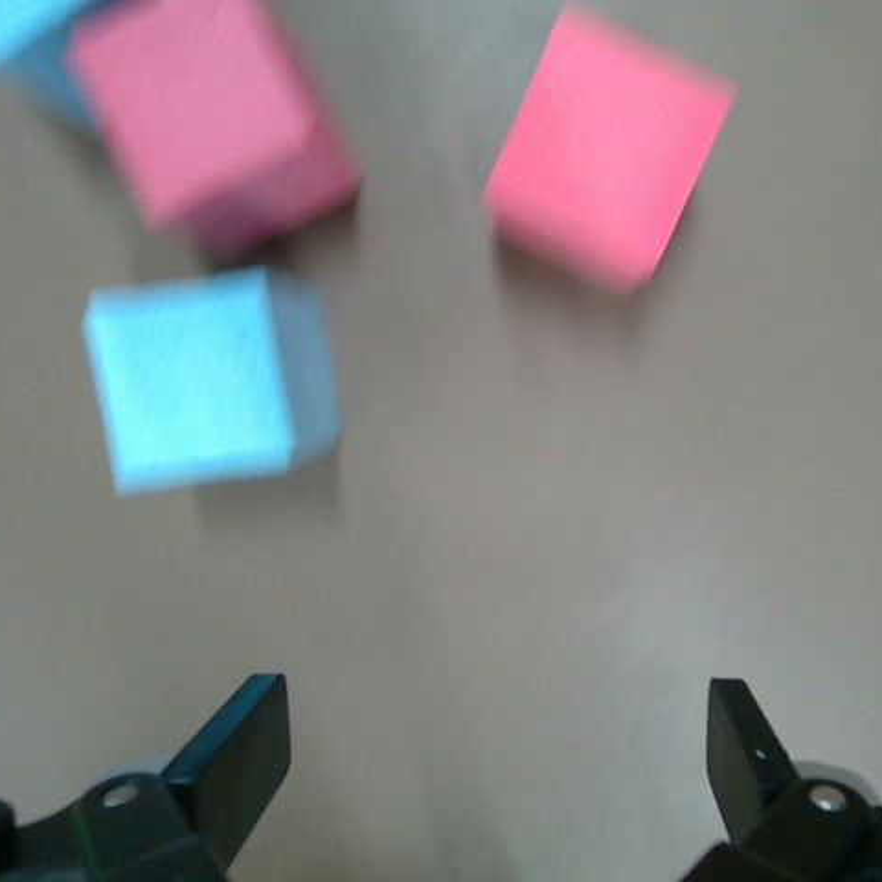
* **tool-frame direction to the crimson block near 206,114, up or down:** Up.
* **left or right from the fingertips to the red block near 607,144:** Right.
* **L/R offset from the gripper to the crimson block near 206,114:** 97 millimeters to the left.
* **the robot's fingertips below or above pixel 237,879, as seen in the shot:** Above.
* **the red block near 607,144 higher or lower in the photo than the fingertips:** Higher.
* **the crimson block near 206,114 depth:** 225 millimeters.
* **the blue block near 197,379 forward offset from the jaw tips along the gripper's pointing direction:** 75 millimeters.
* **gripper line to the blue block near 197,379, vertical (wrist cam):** 79 millimeters up.
